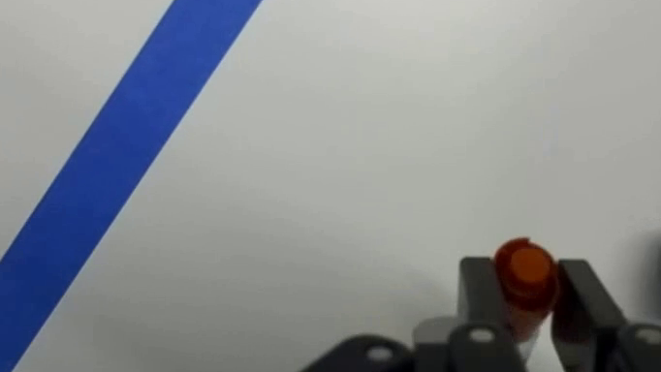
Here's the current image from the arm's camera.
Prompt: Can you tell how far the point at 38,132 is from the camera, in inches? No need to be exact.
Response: Looks like 10 in.

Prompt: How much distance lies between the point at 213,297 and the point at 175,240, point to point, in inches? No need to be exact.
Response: 1 in or so.

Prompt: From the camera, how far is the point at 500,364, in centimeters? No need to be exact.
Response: Somewhere near 11 cm.

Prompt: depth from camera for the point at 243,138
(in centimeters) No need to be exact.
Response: It's about 25 cm away.

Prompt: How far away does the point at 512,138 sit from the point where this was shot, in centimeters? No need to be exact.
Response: Around 24 cm.

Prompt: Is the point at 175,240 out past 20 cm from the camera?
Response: Yes.

